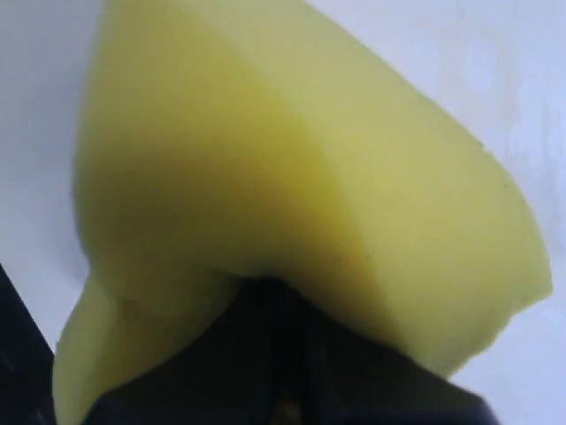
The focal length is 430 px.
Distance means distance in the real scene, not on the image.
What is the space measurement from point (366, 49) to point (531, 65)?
0.038 m

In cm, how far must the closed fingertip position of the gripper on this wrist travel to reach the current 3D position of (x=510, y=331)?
6.3

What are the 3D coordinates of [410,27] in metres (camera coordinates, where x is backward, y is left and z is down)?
(-0.106, -0.031, -0.040)

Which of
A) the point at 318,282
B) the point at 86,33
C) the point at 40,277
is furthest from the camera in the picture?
the point at 40,277

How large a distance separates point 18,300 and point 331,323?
149mm

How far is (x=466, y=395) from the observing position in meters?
0.058

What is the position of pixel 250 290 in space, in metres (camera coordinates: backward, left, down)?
(-0.097, 0.007, 0.021)

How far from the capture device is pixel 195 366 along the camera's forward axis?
66 mm

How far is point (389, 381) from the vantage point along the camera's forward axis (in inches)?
2.44

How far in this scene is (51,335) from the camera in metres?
0.177

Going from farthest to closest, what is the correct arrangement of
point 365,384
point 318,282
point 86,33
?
point 86,33, point 318,282, point 365,384

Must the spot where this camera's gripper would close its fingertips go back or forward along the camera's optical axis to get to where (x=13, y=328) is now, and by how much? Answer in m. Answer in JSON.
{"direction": "forward", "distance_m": 0.062}

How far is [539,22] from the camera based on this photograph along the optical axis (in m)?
0.099

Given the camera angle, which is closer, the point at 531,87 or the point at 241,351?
the point at 241,351

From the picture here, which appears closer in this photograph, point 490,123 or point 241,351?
point 241,351

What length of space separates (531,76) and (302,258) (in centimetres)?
7.1

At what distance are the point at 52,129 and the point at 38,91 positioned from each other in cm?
1.2

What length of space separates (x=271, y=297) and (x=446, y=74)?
6.8 cm

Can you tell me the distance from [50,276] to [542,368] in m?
0.168

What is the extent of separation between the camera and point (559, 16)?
0.098m

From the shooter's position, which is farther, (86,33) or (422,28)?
(86,33)

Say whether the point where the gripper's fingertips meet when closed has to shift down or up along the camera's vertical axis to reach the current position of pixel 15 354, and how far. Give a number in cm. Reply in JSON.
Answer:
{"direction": "down", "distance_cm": 3.4}

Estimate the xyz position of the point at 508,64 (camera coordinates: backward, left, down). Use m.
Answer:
(-0.103, -0.053, -0.031)

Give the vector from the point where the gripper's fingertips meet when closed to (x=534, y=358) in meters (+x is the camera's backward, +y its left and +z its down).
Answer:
(-0.004, -0.070, 0.012)

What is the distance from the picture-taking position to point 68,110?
0.460 ft

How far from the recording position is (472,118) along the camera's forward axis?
4.29 inches

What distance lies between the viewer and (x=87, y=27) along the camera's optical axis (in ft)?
0.424
